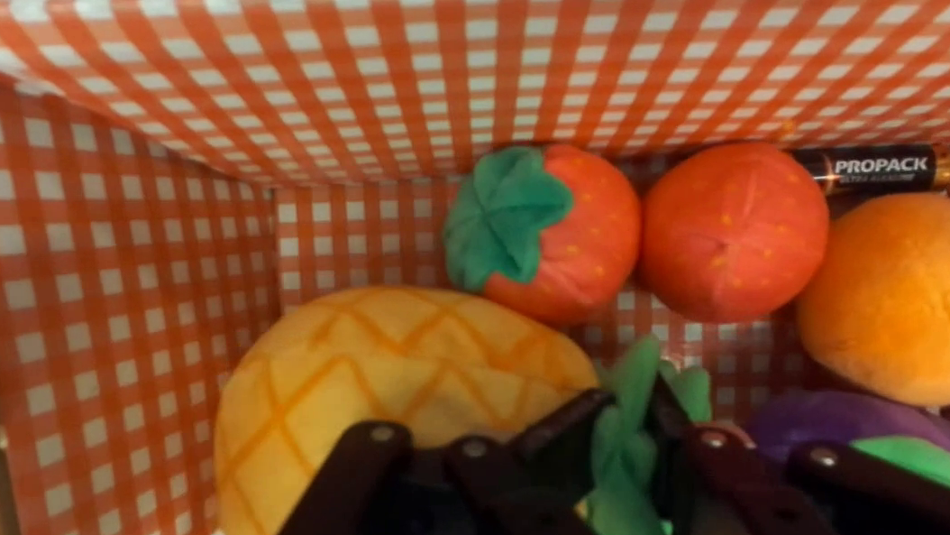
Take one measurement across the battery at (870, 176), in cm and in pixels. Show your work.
Real span ≈ 1.5 cm
Edges: (869, 145), (871, 196)
Span in pixels = √((871 - 869)² + (196 - 145)²) = 51 px
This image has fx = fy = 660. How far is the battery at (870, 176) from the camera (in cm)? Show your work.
Depth = focal length × real span / span in pixels = 660 × 1.5 / 51 = 19.4 cm
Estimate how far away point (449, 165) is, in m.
0.201
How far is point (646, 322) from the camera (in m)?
0.226
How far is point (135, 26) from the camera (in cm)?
11.1
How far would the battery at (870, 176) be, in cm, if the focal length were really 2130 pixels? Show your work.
Depth = focal length × real span / span in pixels = 2130 × 1.5 / 51 = 62.6 cm
